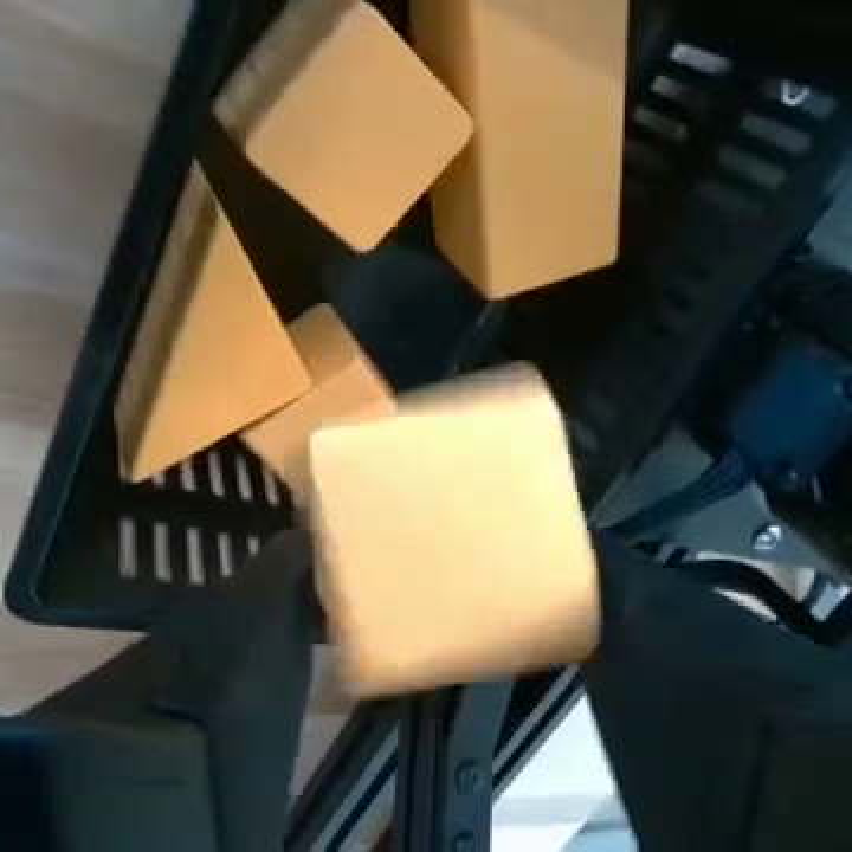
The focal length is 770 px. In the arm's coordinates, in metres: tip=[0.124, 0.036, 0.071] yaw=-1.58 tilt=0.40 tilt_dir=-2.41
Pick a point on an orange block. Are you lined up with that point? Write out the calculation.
Orange block: at (448, 533)
Where the gripper would land: (343, 338)
Gap right in the picture ~ -0.005 m (measured parallel to the ground, though from here the point appears right of the landing spot)
Gap up in the picture ~ 0.017 m (measured parallel to the ground, though from here the point appears below the landing spot)
Picture right, in the arm's axes = (cos(yaw), sin(yaw)) = (cos(-1.58), sin(-1.58)) = (-0.009, -1.000)
Picture up, in the arm's axes = (-sin(yaw), cos(yaw)) = (1.000, -0.009)
Move = gap right * picture right + gap up * picture up = -0.005 * (-0.009, -1.000) + 0.017 * (1.000, -0.009) = (0.017, 0.005) m
Goal = tip + move = (0.124, 0.036) + (0.017, 0.005) = (0.141, 0.041) m
Length of the move = sqrt(0.017**2 + 0.005**2) = 0.018 m
Lined up (within 0.02 m)? 0.018 < 0.02, so yes
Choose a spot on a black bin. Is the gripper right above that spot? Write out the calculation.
Black bin: at (114, 533)
Where the gripper would land: (343, 338)
Gap right in the picture ~ -0.051 m
Gap up in the picture ~ -0.023 m
Picture right, in the arm's axes = (cos(yaw), sin(yaw)) = (cos(-1.58), sin(-1.58)) = (-0.009, -1.000)
Picture up, in the arm's axes = (-sin(yaw), cos(yaw)) = (1.000, -0.009)
Move = gap right * picture right + gap up * picture up = -0.051 * (-0.009, -1.000) + (-0.023) * (1.000, -0.009) = (-0.023, 0.051) m
Goal = tip + move = (0.124, 0.036) + (-0.023, 0.051) = (0.101, 0.087) m
Length of the move = sqrt((-0.023)**2 + 0.051**2) = 0.056 m
Lined up (within 0.02 m)? 0.056 >= 0.02, so no
